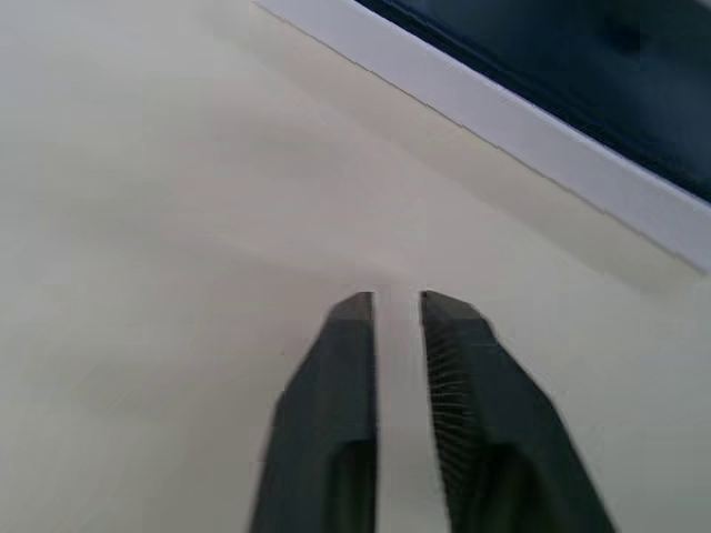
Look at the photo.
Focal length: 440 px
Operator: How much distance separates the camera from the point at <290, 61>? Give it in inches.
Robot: ~5.6 in
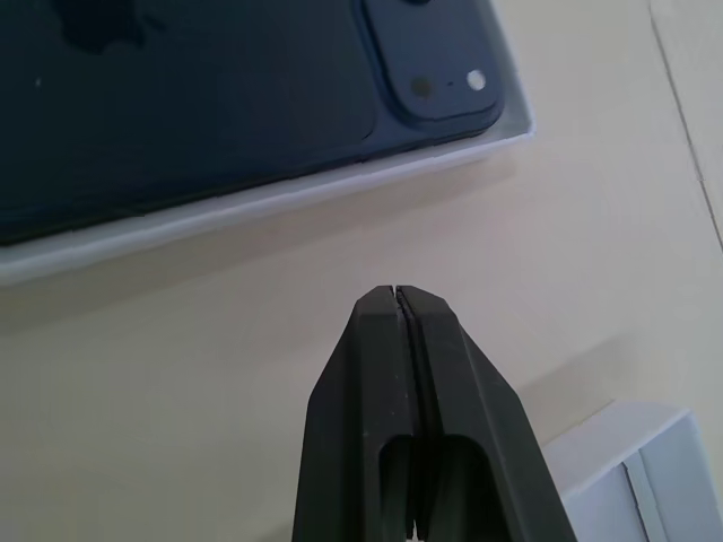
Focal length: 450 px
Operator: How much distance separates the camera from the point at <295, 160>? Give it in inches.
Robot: ~4.4 in
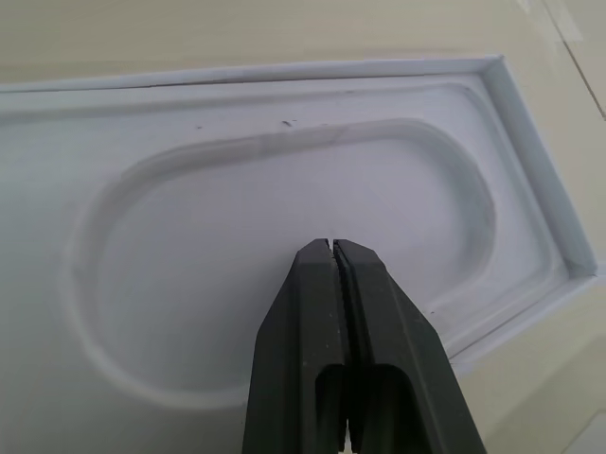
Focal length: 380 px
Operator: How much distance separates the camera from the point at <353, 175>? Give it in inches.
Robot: ~4.5 in
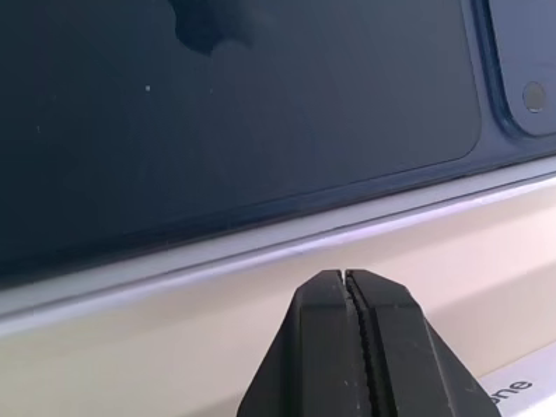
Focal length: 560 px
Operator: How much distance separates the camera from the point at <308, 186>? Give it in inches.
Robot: ~4.8 in
